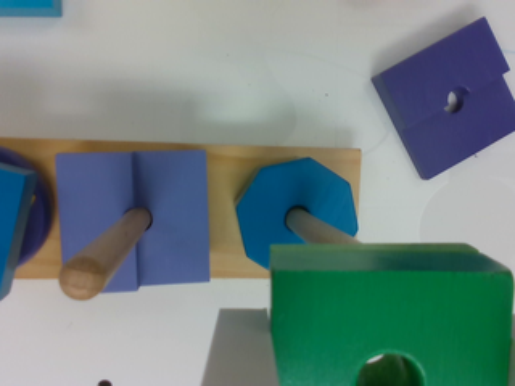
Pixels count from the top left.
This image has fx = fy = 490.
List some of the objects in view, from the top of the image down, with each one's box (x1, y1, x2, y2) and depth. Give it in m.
- blue heptagon block: [372, 18, 515, 179]; 0.323 m
- wooden peg board: [0, 138, 360, 278]; 0.311 m
- purple round block: [0, 146, 52, 267]; 0.288 m
- blue block: [132, 150, 211, 286]; 0.280 m
- purple square block: [56, 151, 209, 291]; 0.267 m
- blue block: [56, 153, 138, 293]; 0.267 m
- blue heptagon block: [237, 158, 357, 269]; 0.286 m
- blue block: [0, 164, 37, 299]; 0.243 m

